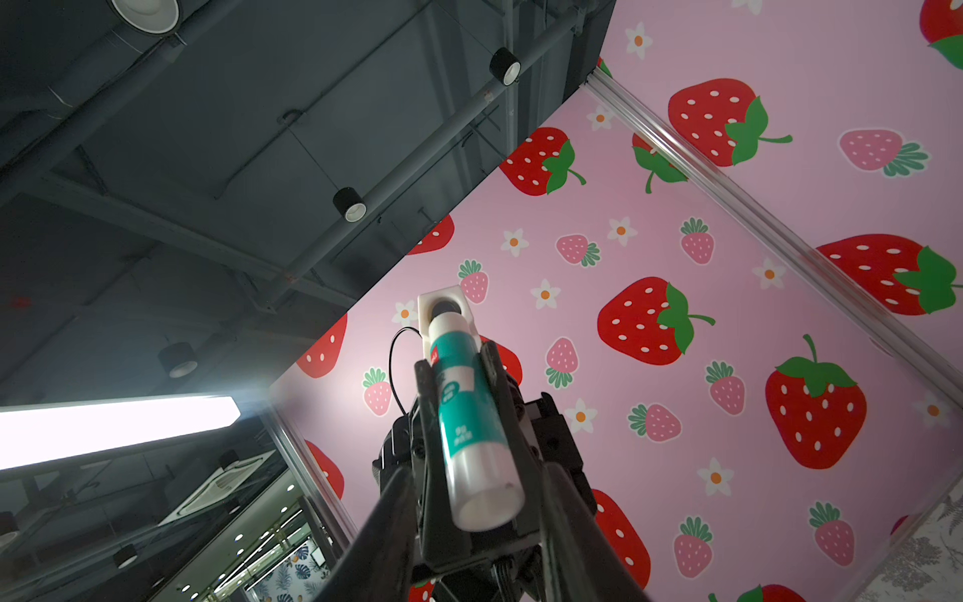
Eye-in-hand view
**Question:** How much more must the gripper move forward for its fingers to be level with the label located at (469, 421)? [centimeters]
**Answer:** 1

